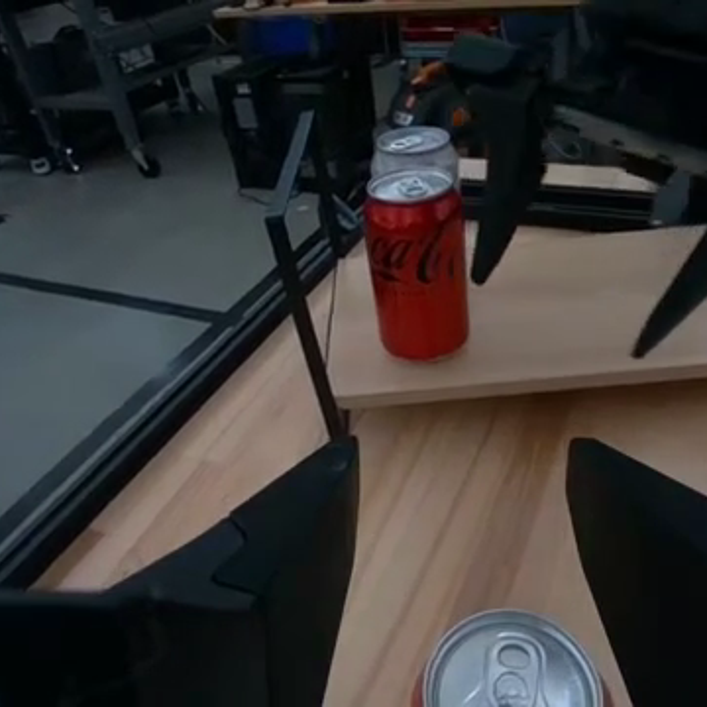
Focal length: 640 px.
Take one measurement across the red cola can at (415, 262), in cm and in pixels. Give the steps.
True size ≈ 12.7 cm
Opposite edges: (411, 169), (421, 359)
Apparent size = sqrt((421 - 411)^2 + (359 - 169)^2) = 190 px
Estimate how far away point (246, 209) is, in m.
3.05
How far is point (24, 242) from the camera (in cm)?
296.7
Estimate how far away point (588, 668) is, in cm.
19.7
